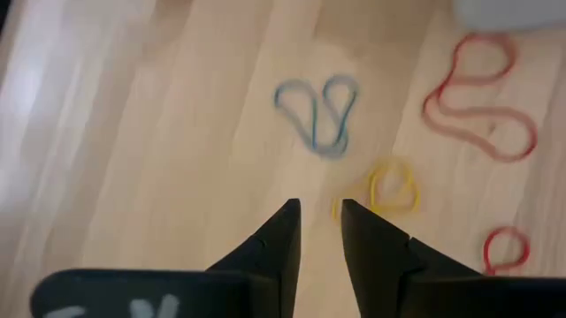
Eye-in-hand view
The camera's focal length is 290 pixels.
> I need to know: is point x=369, y=256 over 2 inches from the camera?
Options: Yes | No
Yes
> the depth at point x=247, y=55?
Options: 10.9 inches | 20.5 inches | 5.9 inches
10.9 inches
> Could you tell me how far apart point x=507, y=259 and point x=240, y=188 really are?
Options: 1.9 inches | 8.5 inches | 4.0 inches | 0.9 inches
8.5 inches
> Verify: point x=240, y=188 has smaller depth from the camera than point x=507, y=259.
Options: Yes | No
No
> From where this photo was taken, how far away is point x=475, y=182?
Options: 29.2 inches | 54.5 inches | 8.4 inches | 15.7 inches
8.4 inches
> Taking depth into account, what's the distance between point x=247, y=55 and point x=475, y=182?
Options: 5.9 inches | 3.9 inches | 8.9 inches | 2.6 inches
8.9 inches
> How far is point x=339, y=173 to point x=371, y=114?
Options: 2.2 inches | 1.3 inches | 3.9 inches
2.2 inches
> distance from camera to point x=339, y=173?
Options: 5.9 inches | 9.5 inches
9.5 inches
